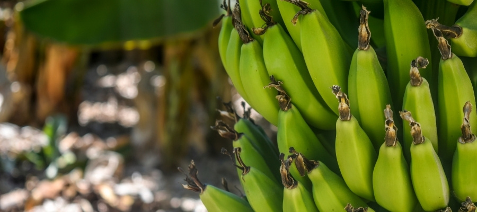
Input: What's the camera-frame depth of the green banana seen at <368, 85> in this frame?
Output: around 60.9 cm
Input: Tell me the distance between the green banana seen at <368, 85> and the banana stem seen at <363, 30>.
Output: around 4.5 cm
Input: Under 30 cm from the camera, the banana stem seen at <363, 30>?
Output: no
